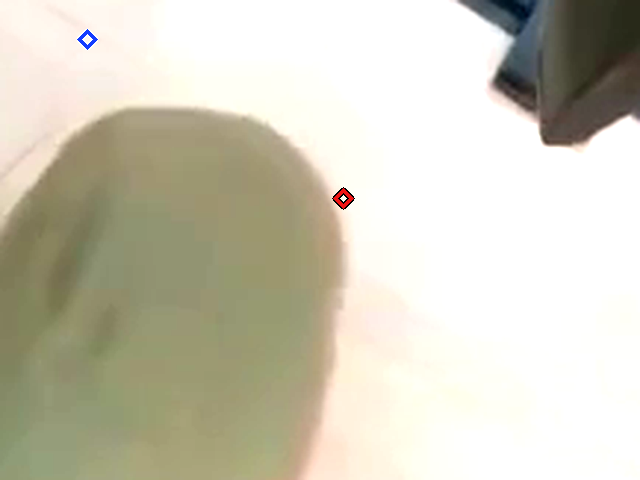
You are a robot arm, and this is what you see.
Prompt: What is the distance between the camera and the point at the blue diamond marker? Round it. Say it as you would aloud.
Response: eighteen centimetres

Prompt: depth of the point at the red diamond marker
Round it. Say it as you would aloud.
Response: eighteen centimetres

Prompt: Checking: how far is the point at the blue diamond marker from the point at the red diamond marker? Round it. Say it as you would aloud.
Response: six centimetres

